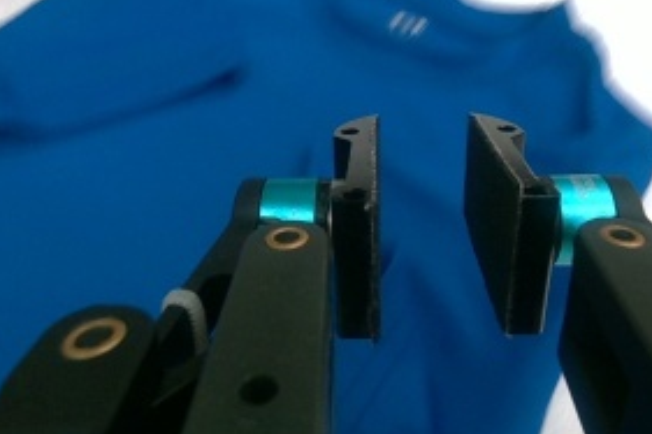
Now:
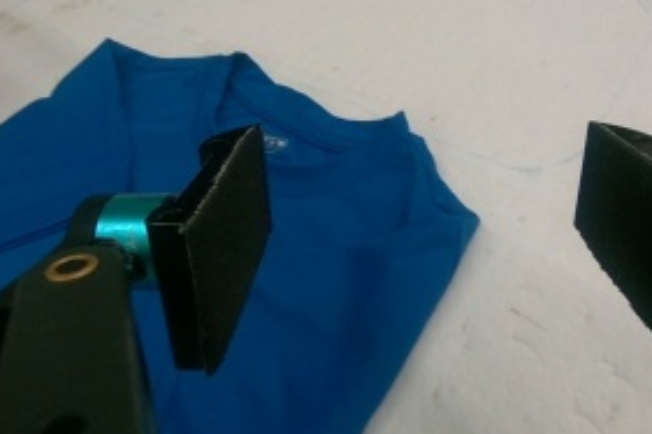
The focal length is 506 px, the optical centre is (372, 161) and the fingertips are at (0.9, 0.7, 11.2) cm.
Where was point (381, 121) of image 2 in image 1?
[537, 14]
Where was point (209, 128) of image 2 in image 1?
[328, 3]
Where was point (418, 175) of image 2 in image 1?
[594, 77]
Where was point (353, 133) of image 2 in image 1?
[502, 26]
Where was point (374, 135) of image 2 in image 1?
[530, 29]
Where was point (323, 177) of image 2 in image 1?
[472, 69]
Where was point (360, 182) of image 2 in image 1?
[519, 78]
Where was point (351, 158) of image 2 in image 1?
[504, 51]
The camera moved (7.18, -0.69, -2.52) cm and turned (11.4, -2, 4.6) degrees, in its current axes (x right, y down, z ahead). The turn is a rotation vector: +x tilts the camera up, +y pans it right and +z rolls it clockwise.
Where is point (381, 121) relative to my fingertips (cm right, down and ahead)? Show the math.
Match in image 1: (537, 14)
Lens distortion: small
Without the rotation = (537, 14) rotated by (-11.4, 2, -4.6) degrees = (542, 104)
Shift in x = 542 - 381 = 161 px
Pixels from centre = 542 - 372 = 170 px
Depth = (focal length · move right - pixels from centre · move ahead) / shift = (506 · 7.18 - 170 · (-2.52)) / 161 = (3633.08 - (-428.4)) / 161 = 4061.48 / 161 = 25.2 cm
Right of the camera = (x - centre x) · depth / focal length = (381 - 372) · 25.2 / 506 = 0.4 cm
Down from the camera = (y - centre y) · depth / focal length = (121 - 161) · 25.2 / 506 = -2.0 cm
From the fingertips = (right, down, depth) - fingertips = (0.4, -2.0, 25.2) - (0.9, 0.7, 11.2) = (-0.5, -2.7, 14.0) cm
Between the fingers? no
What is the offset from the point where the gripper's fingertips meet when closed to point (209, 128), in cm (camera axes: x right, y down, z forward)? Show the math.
Match in image 1: (328, 3)
Lens distortion: small
Without the rotation = (328, 3) rotated by (-11.4, 2, -4.6) degrees = (339, 112)
Shift in x = 339 - 209 = 130 px
Pixels from centre = 339 - 372 = -33 px
Depth = (focal length · move right - pixels from centre · move ahead) / shift = (506 · 7.18 - (-33) · (-2.52)) / 130 = (3633.08 - 83.16) / 130 = 3549.92 / 130 = 27.3 cm
Right of the camera = (x - centre x) · depth / focal length = (209 - 372) · 27.3 / 506 = -8.8 cm
Down from the camera = (y - centre y) · depth / focal length = (128 - 161) · 27.3 / 506 = -1.8 cm
From the fingertips = (right, down, depth) - fingertips = (-8.8, -1.8, 27.3) - (0.9, 0.7, 11.2) = (-9.7, -2.5, 16.1) cm
Between the fingers? no
